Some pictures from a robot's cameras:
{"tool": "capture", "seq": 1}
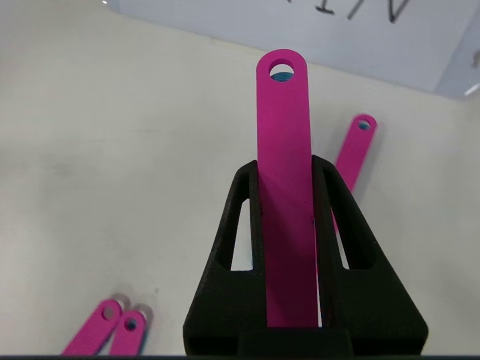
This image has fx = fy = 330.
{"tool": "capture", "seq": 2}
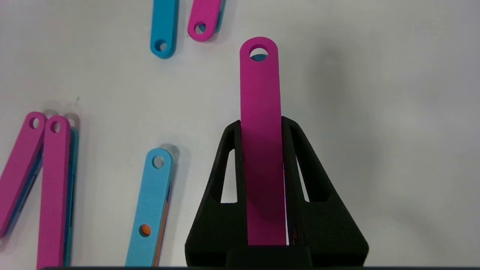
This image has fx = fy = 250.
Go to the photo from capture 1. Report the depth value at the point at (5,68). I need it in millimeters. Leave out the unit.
333
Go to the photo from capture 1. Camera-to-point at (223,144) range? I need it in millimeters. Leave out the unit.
274
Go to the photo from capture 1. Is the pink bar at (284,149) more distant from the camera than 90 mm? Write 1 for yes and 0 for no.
1
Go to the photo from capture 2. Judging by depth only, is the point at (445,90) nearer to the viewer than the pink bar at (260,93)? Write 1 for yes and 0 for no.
0
